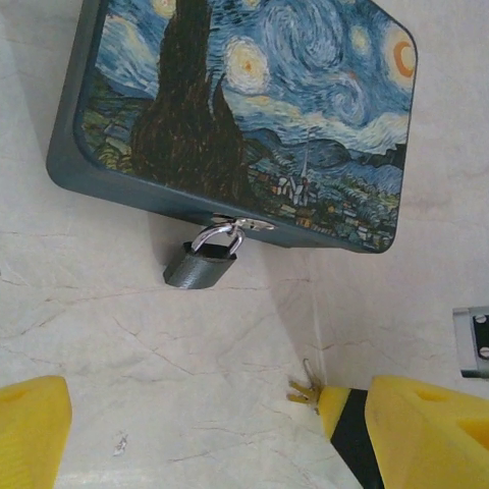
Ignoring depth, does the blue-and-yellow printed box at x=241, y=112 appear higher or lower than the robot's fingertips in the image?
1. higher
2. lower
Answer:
1.
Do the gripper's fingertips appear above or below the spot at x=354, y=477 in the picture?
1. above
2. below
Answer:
1.
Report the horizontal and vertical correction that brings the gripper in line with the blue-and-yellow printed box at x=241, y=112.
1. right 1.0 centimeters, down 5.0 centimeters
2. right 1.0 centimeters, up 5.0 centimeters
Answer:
2.
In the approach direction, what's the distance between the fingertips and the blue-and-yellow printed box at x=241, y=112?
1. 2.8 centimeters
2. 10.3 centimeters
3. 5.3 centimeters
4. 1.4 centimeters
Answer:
2.
